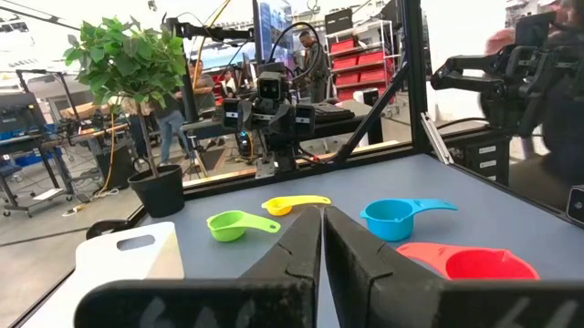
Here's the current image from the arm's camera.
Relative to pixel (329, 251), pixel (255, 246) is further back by sixteen inches.
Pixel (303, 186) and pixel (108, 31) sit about twenty inches from each other.
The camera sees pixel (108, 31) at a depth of twenty-one inches.
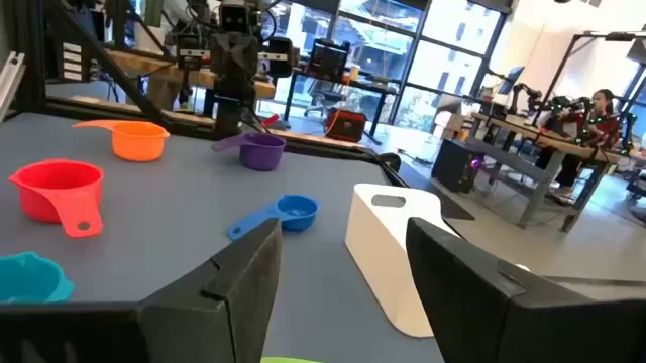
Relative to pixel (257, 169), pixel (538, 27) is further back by one hundred fifty-one inches.
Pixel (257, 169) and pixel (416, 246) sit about twenty-one inches from each other.
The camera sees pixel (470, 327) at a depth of three inches.
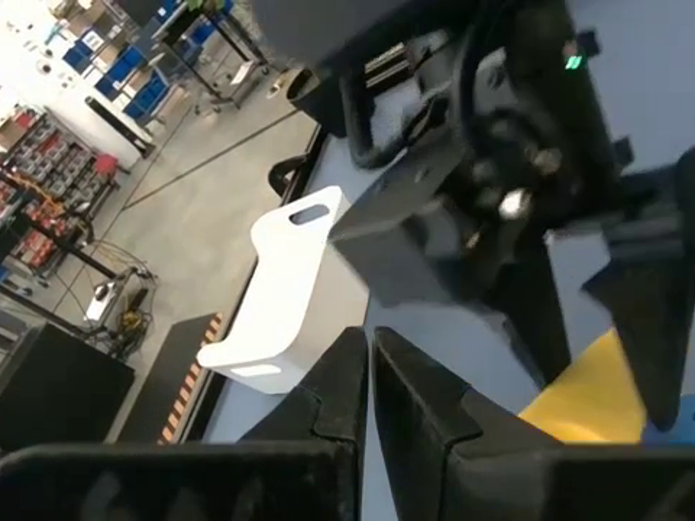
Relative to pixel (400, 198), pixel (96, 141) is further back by two hundred four inches.
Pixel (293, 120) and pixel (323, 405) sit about one hundred fifty-four inches from each other.
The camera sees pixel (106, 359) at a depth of one hundred three inches.
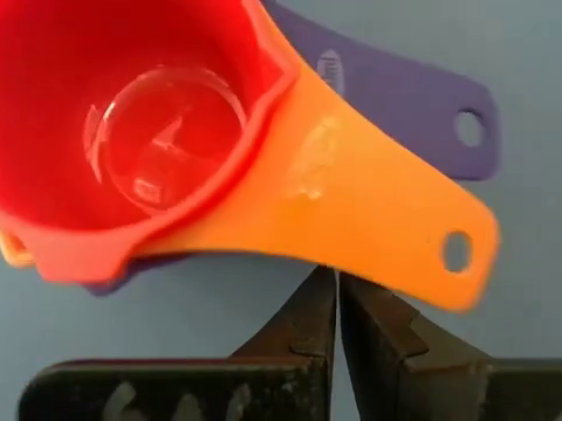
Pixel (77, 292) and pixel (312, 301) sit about four inches from each other.
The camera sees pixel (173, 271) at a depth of five inches.
